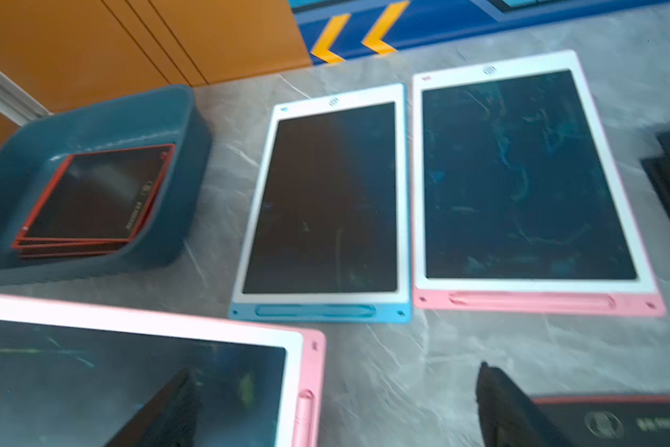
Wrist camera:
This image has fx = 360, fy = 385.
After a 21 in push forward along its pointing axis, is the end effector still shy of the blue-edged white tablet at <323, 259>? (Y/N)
N

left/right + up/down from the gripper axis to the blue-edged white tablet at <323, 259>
left by 1.9 cm, down by 15.1 cm

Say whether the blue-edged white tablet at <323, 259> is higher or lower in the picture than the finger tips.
higher

